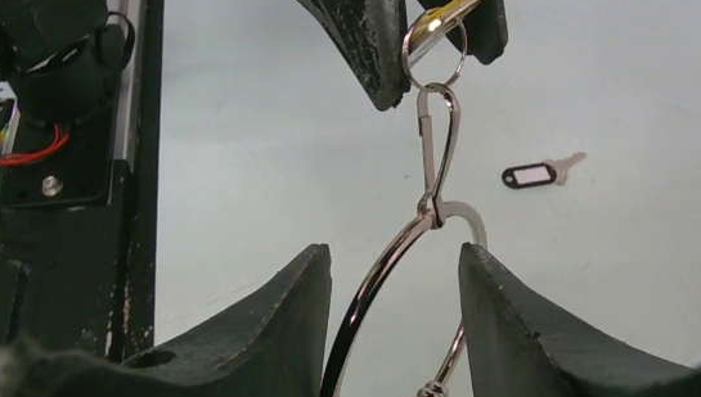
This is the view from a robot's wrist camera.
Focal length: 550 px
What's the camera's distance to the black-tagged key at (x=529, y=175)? Its depth is about 46.2cm.
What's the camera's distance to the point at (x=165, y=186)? Its depth is about 44.0cm.
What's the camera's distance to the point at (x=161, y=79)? Its depth is about 51.0cm.
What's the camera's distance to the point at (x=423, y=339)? Its depth is about 37.7cm.
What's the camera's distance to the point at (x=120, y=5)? Its depth is about 55.2cm.
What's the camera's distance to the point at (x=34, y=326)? Its depth is about 36.9cm.
